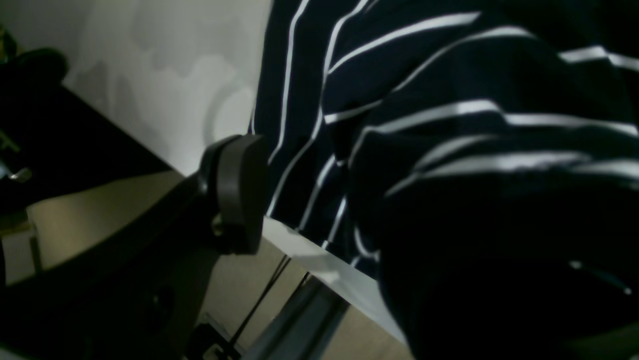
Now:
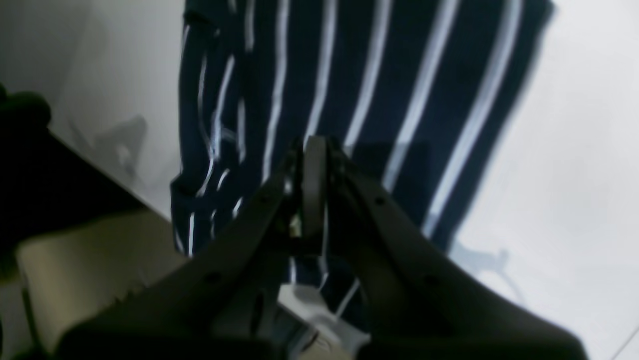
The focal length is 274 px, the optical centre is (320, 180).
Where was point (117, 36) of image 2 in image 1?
out of view
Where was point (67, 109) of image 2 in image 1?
[87, 59]
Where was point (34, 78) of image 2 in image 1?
[48, 21]
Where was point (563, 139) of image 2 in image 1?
out of view
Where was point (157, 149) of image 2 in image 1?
[192, 110]
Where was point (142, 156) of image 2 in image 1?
[174, 117]
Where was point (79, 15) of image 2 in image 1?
out of view
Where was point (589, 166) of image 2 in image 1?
out of view
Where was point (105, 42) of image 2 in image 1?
out of view
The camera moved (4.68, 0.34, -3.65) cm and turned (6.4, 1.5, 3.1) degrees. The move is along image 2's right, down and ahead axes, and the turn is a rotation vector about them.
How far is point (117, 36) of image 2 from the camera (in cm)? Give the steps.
Match in image 1: out of view, so can't triangulate
Depth by eye ≈ 28.0 cm
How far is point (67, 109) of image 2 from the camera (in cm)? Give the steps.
Match in image 1: (87, 59)
Lens distortion: small
Without the rotation = (87, 59) rotated by (-6.4, -1.5, -3.1) degrees = (79, 104)
Parallax in x = 79 - 67 = 12 px
Pixels from centre = 79 - 320 = -241 px
Depth = (focal length * move right - pixels from centre * move ahead) / parallax = (274 * 4.68 - (-241) * (-3.65)) / 12 = (1282.32 - 879.65) / 12 = 402.67 / 12 = 33.6 cm
